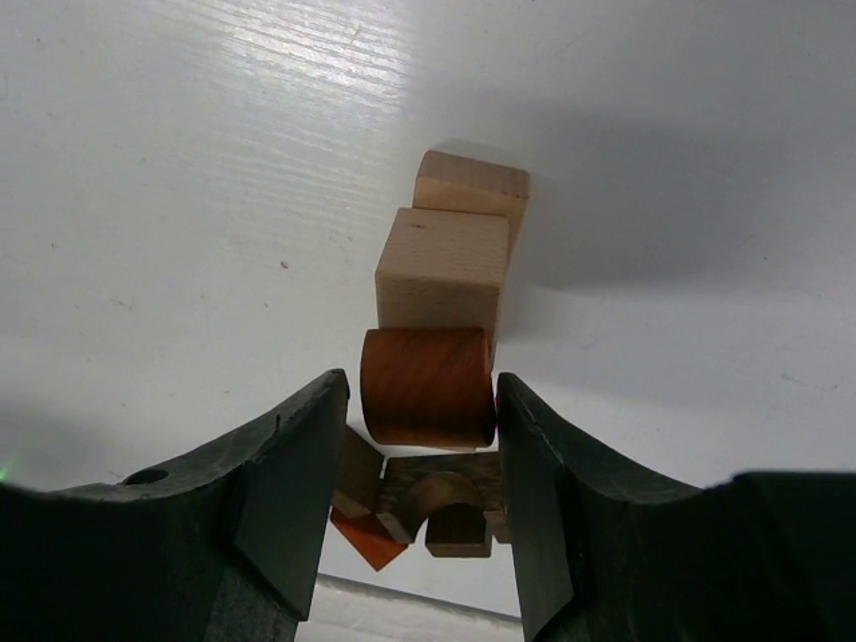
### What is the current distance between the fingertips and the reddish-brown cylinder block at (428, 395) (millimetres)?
25 millimetres

